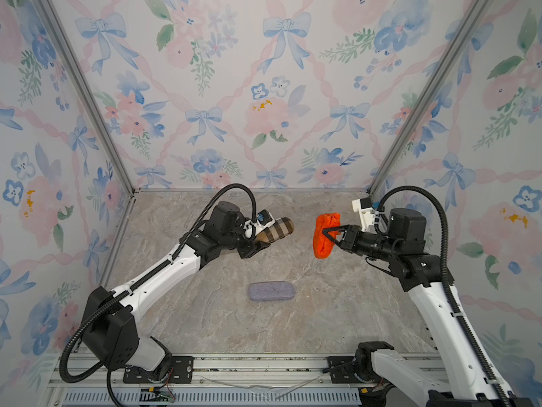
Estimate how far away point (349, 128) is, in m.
1.022
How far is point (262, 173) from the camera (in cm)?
120.3
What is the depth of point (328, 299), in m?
0.900
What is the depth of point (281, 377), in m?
0.751
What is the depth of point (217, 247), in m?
0.595
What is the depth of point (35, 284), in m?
0.671
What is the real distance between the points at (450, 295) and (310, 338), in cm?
47.0
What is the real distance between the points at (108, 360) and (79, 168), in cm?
70.0
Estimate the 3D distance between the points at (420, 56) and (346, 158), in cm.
42.3
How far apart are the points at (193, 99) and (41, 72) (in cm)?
44.7
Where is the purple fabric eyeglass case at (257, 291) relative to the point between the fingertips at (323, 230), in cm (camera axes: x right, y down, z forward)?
-16.8, 22.3, 18.3
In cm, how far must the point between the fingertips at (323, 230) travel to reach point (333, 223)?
3.3
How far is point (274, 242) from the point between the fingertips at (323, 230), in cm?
14.7
